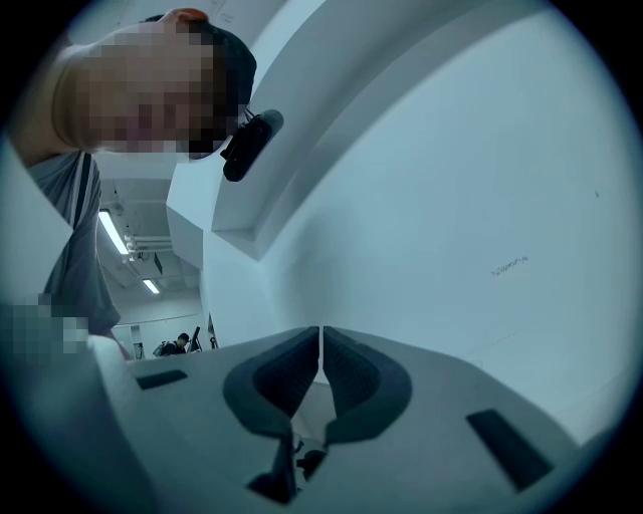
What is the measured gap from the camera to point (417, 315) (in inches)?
7.46

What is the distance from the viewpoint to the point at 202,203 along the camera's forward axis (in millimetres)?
498

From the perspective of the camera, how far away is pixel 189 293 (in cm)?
396.5

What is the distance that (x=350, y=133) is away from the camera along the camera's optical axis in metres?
0.239

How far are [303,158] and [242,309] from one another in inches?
18.56

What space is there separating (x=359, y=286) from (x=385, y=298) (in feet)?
0.163

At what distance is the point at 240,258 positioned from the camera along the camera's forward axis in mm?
510

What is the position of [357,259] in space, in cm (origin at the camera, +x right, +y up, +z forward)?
(6.3, -0.7, 25.7)

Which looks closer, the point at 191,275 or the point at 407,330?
the point at 407,330

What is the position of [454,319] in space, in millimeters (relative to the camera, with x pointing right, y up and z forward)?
(177, -85, 153)

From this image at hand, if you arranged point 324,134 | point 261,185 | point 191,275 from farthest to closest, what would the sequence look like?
1. point 191,275
2. point 261,185
3. point 324,134

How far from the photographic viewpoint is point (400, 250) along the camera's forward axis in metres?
0.204

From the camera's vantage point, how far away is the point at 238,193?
1.304ft

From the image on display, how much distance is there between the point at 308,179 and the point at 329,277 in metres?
0.225

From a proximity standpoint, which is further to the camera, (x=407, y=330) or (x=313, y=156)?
(x=313, y=156)

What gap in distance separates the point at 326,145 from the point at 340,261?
24.8cm

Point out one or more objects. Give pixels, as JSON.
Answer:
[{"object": "white wall", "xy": [483, 181]}]

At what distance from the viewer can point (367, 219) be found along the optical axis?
0.238 meters
